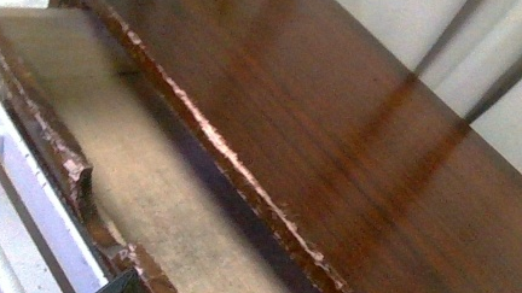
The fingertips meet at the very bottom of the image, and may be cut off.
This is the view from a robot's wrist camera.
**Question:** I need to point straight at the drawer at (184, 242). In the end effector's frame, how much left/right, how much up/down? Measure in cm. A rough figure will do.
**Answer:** left: 7 centimetres, down: 11 centimetres

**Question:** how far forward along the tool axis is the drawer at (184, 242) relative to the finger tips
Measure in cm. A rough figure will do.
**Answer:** 16 centimetres

